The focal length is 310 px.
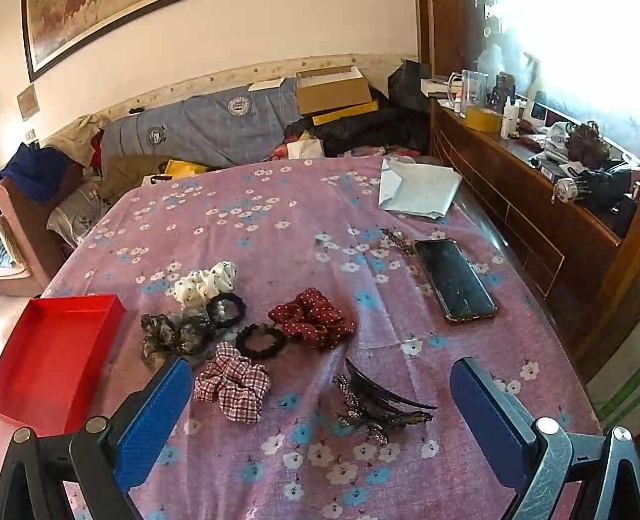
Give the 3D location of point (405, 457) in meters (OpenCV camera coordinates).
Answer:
(0.080, 0.184, 0.240)

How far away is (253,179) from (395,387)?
593 millimetres

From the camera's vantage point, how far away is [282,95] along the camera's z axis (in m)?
1.540

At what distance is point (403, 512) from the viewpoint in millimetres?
196

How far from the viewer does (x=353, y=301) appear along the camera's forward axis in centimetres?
39.5

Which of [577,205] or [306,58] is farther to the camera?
[306,58]

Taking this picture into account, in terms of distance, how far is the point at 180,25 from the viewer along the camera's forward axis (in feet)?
4.691

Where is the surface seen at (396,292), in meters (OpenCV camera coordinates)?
(0.102, 0.044, 0.406)

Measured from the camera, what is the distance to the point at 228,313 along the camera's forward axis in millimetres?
399

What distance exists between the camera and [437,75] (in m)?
1.176

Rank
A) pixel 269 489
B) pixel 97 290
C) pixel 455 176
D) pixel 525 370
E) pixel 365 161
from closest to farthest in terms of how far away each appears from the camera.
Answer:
pixel 269 489 → pixel 525 370 → pixel 97 290 → pixel 455 176 → pixel 365 161

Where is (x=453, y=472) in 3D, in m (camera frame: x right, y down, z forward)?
(0.123, 0.195, 0.218)

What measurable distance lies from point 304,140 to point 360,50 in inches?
33.86

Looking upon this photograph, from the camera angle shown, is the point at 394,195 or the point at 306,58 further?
the point at 306,58

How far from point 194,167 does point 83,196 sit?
85.6 cm

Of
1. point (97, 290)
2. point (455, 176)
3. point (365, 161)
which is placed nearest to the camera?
point (97, 290)

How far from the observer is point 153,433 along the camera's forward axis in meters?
0.073

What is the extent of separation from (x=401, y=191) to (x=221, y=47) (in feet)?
5.679

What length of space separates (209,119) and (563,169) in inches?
68.10

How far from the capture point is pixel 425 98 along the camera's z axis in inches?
51.74

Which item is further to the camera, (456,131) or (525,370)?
(456,131)

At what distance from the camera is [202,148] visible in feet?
5.396

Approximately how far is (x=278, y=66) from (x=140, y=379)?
6.141 feet
